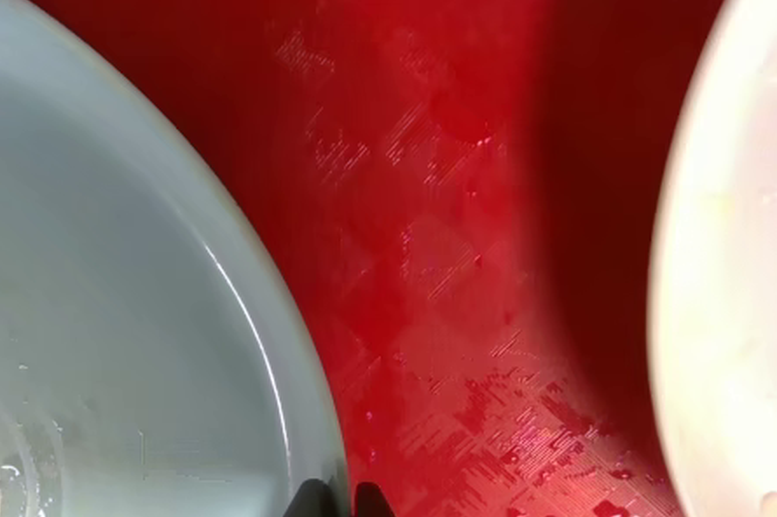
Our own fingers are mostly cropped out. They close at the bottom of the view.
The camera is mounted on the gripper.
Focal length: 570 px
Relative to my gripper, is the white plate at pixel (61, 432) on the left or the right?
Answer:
left
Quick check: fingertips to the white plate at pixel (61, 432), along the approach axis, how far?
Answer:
around 0.8 inches
